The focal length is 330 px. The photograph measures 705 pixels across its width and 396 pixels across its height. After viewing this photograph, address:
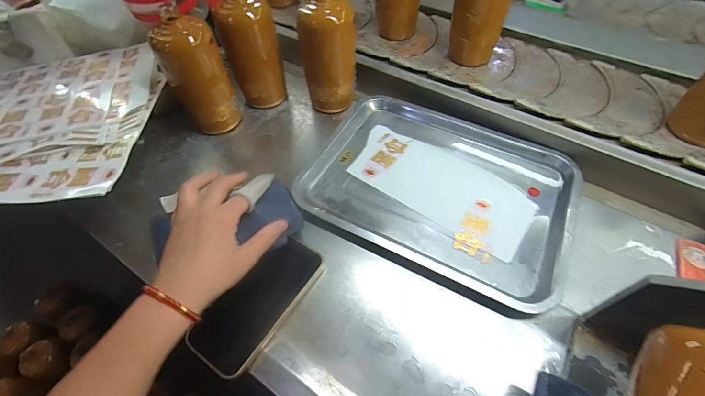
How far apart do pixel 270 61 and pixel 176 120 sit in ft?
0.658

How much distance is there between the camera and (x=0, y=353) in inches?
31.23

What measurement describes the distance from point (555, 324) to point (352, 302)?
0.738 feet

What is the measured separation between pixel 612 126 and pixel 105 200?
74.4cm

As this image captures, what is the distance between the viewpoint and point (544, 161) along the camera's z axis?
48.2 cm

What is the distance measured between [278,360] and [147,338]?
0.408ft

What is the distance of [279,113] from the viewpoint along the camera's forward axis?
1.914 feet

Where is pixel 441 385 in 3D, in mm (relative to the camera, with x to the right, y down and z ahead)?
(88, 187, 338)

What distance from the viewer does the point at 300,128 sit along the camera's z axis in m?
0.561

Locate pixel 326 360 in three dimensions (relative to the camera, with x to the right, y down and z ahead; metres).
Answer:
(-0.027, 0.170, 0.355)

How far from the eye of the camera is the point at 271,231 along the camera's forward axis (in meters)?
0.373

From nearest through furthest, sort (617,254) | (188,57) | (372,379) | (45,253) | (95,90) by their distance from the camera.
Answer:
(372,379) → (617,254) → (188,57) → (95,90) → (45,253)

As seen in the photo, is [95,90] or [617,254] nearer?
[617,254]

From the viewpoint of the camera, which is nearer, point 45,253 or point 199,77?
point 199,77

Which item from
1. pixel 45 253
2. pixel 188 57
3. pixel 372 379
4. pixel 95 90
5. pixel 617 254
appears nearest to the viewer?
pixel 372 379

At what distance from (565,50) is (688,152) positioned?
0.836 feet

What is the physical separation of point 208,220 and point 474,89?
0.453 m

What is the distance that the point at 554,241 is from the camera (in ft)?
1.366

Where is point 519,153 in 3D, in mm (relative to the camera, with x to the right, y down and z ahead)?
(251, -67, 500)

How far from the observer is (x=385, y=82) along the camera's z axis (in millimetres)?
664

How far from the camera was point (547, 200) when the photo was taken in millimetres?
453

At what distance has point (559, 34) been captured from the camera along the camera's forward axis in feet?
2.188

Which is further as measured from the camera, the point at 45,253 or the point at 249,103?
the point at 45,253
